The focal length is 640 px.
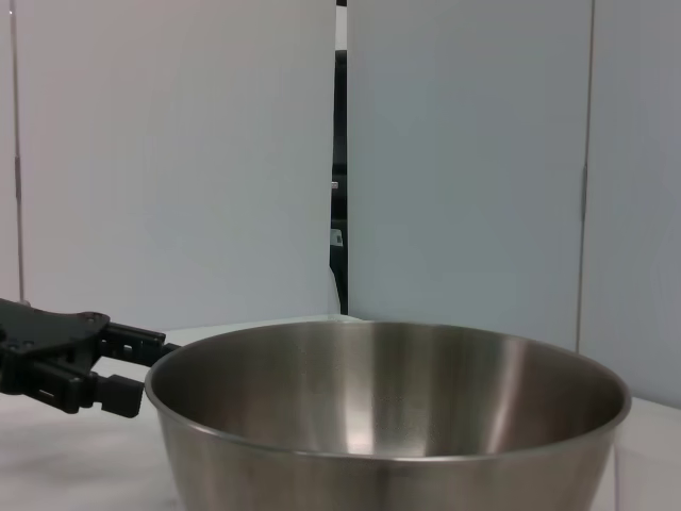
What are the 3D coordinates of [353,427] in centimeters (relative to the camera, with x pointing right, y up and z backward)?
(0.4, -10.4, -39.3)

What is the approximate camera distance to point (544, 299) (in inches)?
26.56

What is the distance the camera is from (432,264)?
80.1 cm

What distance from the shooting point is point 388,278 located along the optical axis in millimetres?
872

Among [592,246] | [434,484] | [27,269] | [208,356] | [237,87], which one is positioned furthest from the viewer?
[237,87]

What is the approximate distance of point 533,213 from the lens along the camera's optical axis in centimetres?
67.5

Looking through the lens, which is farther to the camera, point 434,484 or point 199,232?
point 199,232

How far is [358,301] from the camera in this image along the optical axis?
93.3 cm

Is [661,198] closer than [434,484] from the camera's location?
No

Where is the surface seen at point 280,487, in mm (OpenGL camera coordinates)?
(-22, -77, -216)

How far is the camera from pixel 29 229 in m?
0.734

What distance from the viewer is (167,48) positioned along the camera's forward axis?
790 mm

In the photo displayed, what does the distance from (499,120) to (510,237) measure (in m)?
0.127

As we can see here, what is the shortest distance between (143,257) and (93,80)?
0.708ft

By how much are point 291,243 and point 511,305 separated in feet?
1.134

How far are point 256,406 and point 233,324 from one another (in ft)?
1.727

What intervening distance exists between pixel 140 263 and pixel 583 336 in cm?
52.5

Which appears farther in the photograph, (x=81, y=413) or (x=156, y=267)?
(x=156, y=267)

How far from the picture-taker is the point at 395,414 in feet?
1.293

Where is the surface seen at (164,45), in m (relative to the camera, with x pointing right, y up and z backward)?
(-0.222, 0.257, -0.787)

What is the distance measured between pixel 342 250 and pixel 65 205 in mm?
383

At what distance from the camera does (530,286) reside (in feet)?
2.253

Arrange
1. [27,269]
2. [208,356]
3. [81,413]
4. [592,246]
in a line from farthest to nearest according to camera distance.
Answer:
[27,269] > [592,246] > [81,413] > [208,356]
